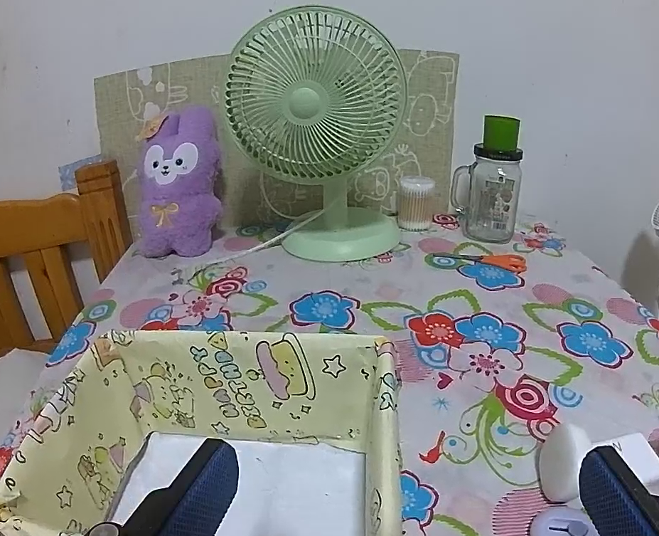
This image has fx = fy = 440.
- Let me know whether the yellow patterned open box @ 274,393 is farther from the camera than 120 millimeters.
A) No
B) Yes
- B
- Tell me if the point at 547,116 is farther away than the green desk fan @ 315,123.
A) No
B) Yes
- B
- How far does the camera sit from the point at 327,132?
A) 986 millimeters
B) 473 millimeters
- B
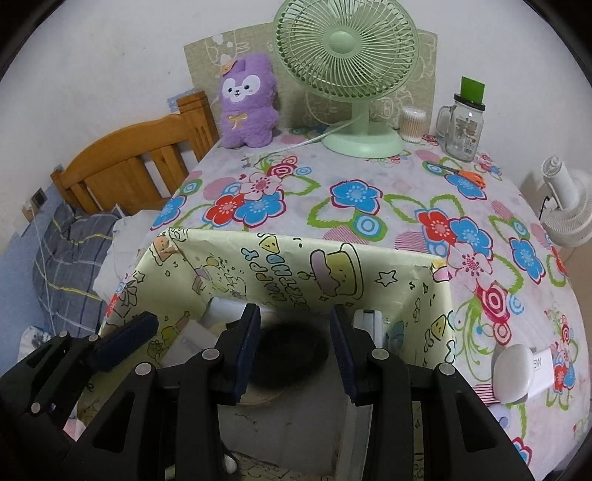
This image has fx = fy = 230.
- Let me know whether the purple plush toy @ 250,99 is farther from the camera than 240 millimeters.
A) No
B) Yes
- B
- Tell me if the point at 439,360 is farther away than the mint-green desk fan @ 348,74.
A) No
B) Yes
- A
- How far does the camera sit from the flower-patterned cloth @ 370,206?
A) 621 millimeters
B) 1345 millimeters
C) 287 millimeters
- C
